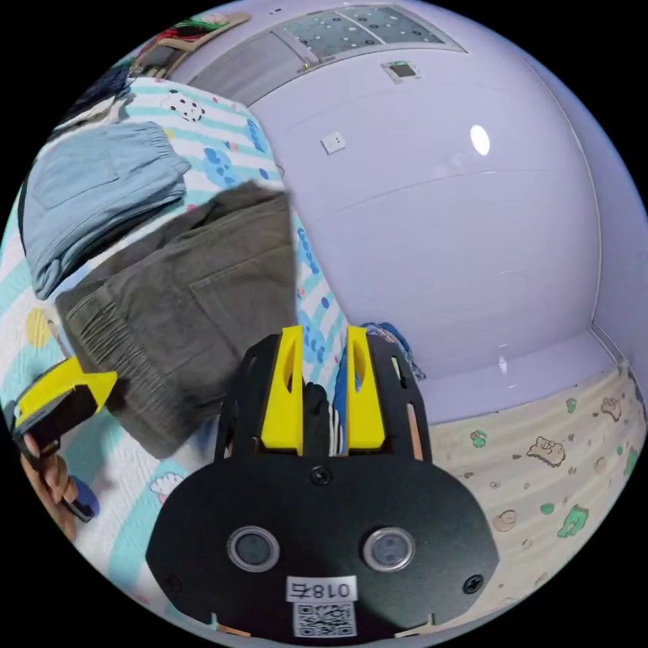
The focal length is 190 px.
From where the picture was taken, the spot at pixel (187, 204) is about 275 millimeters away.
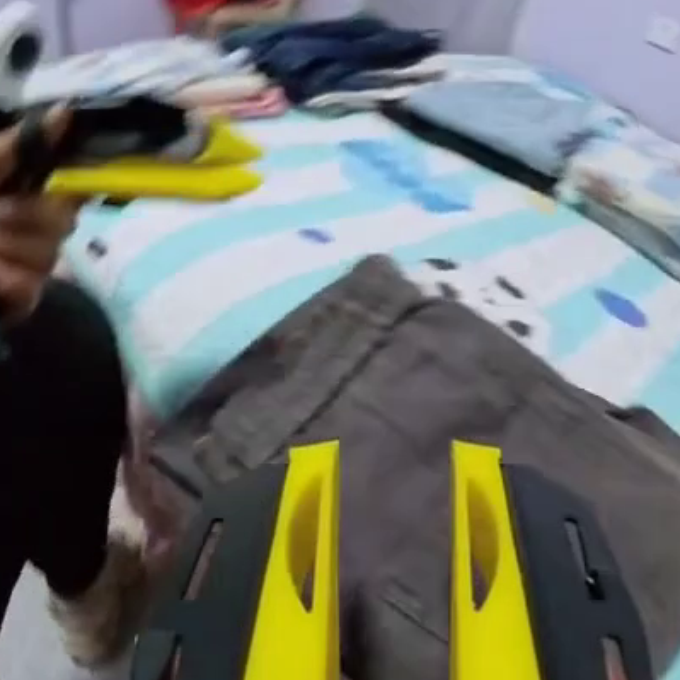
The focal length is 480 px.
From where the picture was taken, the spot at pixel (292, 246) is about 495 millimeters away.
